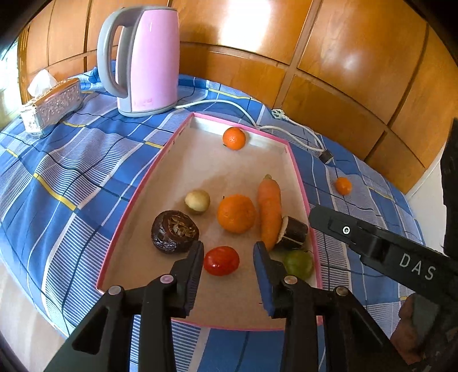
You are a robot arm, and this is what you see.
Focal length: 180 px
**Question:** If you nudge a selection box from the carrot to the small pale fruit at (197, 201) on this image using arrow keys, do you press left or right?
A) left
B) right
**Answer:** A

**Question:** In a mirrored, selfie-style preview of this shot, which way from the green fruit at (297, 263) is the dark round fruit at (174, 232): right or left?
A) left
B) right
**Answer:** B

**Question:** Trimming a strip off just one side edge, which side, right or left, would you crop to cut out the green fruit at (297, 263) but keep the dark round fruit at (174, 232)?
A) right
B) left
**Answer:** A

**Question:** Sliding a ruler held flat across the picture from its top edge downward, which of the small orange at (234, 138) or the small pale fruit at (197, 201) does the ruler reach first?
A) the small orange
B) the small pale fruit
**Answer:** A

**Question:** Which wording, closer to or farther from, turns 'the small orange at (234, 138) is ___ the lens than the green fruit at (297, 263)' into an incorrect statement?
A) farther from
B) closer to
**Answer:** B

